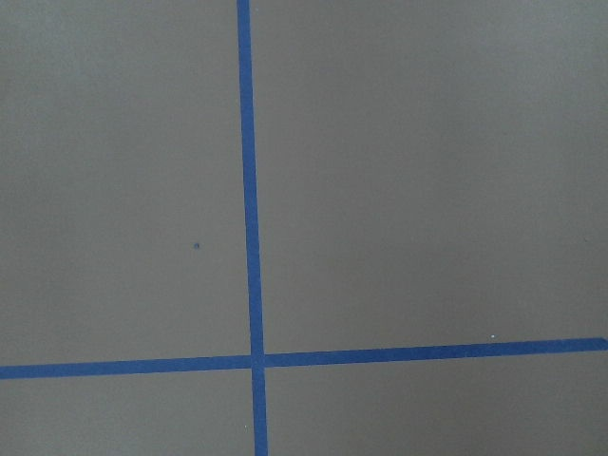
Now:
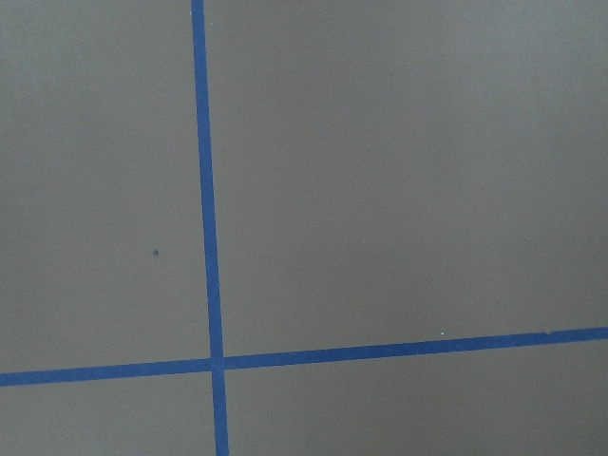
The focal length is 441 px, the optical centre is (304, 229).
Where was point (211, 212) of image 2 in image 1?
[253, 204]
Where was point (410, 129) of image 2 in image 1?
[463, 121]
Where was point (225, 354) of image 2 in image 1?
[266, 352]
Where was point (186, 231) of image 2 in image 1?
[228, 224]
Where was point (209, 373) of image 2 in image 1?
[249, 370]
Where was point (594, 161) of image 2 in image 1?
out of view
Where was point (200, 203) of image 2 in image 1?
[243, 195]
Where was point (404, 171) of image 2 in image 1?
[456, 165]
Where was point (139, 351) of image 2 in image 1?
[178, 346]
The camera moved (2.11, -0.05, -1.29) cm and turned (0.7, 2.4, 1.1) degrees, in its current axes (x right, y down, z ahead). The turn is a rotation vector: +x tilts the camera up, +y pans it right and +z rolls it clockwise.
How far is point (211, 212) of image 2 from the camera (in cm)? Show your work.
Same point in image 1: (253, 204)
Lens distortion: small
Without the rotation = (253, 204) rotated by (-0.7, -2.4, -1.1) degrees = (234, 210)
Shift in x = 234 − 211 = 23 px
Pixels from centre = 234 − 304 = -70 px
Depth = (focal length × move right − pixels from centre × move ahead) ÷ shift = (441 × 2.11 − (-70) × (-1.29)) ÷ 23 = (930.51 − 90.3) ÷ 23 = 840.21 ÷ 23 = 36.5 cm
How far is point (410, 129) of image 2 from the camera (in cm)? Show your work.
Same point in image 1: (463, 121)
Lens distortion: small
Without the rotation = (463, 121) rotated by (-0.7, -2.4, -1.1) degrees = (440, 125)
Shift in x = 440 − 410 = 30 px
Pixels from centre = 440 − 304 = 136 px
Depth = (focal length × move right − pixels from centre × move ahead) ÷ shift = (441 × 2.11 − 136 × (-1.29)) ÷ 30 = (930.51 − (-175.44)) ÷ 30 = 1105.95 ÷ 30 = 36.9 cm
